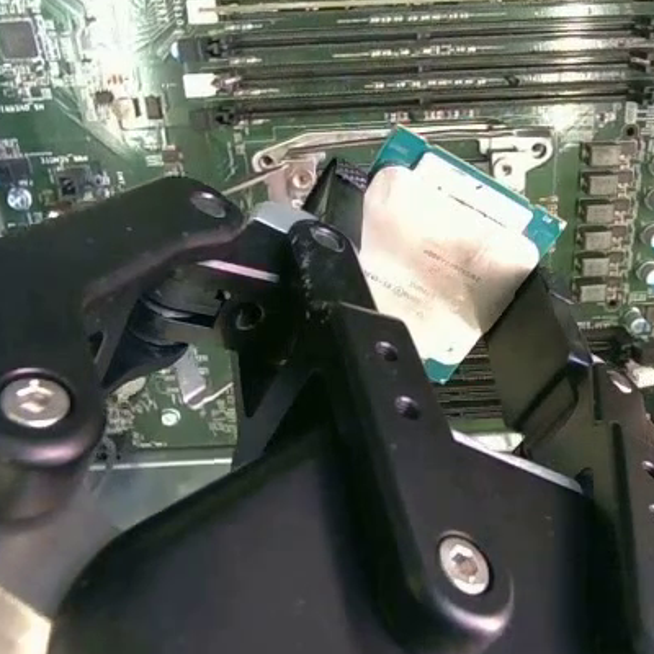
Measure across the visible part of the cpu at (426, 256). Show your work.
Physical size: about 4.1 cm
Edges: (363, 217), (506, 306)
Size in the image = sqrt((506 - 363)^2 + (306 - 217)^2) = 168 px
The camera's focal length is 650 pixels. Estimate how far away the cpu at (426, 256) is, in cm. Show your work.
Depth = focal length * physical size / size in the image = 650 * 4.1 / 168 = 15.9 cm
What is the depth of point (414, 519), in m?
0.07
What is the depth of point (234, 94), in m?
0.21
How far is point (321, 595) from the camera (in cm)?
6.3
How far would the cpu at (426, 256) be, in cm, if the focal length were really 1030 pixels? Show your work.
Depth = focal length * physical size / size in the image = 1030 * 4.1 / 168 = 25.1 cm
